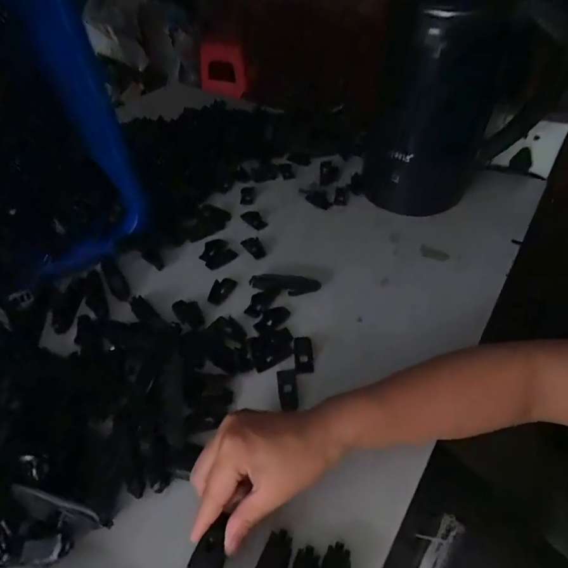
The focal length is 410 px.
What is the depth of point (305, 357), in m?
0.410
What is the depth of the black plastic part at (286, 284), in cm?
47.3
